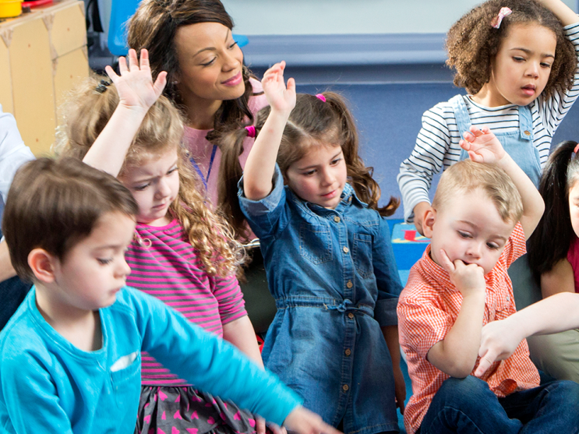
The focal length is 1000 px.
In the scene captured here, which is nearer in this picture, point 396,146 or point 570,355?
point 570,355

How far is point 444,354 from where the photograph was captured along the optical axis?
162 centimetres

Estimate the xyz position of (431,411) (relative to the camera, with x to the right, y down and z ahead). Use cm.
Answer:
(24, 32, 168)

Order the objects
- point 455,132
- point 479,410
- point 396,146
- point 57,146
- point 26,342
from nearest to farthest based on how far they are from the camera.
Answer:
point 26,342 < point 479,410 < point 57,146 < point 455,132 < point 396,146

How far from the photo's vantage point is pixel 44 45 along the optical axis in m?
4.01

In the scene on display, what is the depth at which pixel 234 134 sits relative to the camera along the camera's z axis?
6.98 feet

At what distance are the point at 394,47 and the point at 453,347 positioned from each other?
422cm

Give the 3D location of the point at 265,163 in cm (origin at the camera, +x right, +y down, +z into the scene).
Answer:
(-4, -9, 175)

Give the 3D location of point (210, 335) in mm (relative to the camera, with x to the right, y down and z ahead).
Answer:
(-111, 166, 1437)

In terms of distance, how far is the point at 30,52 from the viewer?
152 inches

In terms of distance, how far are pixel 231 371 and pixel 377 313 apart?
2.12 ft

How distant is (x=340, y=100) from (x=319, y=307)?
409 millimetres

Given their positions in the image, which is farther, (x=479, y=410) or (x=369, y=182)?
(x=369, y=182)

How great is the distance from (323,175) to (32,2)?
8.78ft

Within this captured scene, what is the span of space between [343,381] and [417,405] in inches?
6.7

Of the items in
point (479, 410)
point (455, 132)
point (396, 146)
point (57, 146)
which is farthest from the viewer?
point (396, 146)

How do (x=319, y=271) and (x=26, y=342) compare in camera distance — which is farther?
(x=319, y=271)

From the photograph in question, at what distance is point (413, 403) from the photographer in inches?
70.6

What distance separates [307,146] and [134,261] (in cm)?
39

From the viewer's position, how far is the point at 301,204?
193cm

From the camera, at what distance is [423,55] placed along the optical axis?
18.4 ft

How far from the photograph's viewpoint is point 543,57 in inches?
85.7

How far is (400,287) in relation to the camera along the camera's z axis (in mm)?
2038
